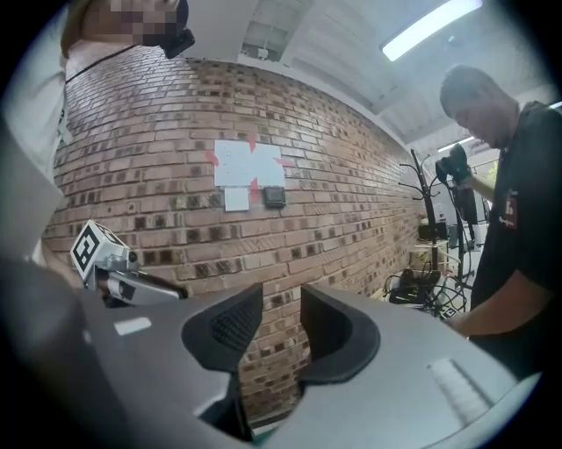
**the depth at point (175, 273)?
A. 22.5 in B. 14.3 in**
B

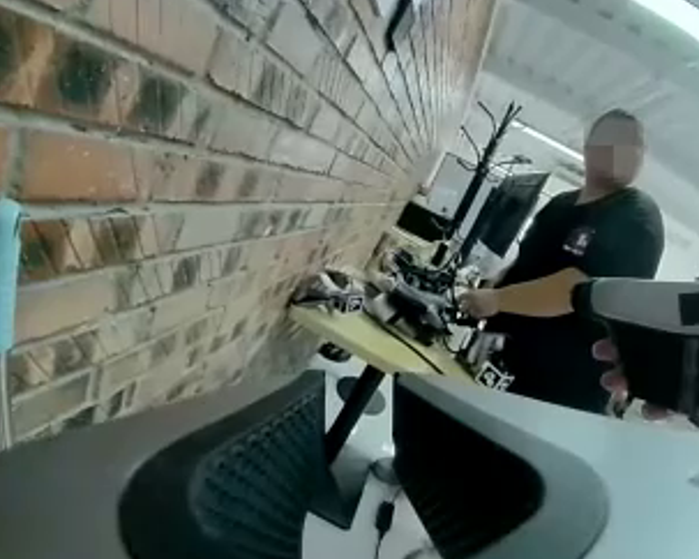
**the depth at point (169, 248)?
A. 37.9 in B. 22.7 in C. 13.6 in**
C

